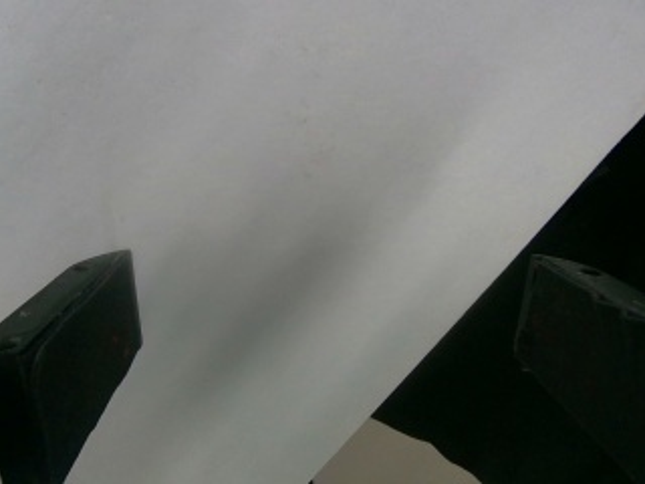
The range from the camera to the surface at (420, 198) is 19.2cm.
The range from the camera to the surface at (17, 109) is 13.7cm.
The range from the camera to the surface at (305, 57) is 16.0cm.
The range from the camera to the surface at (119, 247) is 16.2cm.
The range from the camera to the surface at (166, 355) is 18.2cm.
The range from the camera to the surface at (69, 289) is 7.2cm.
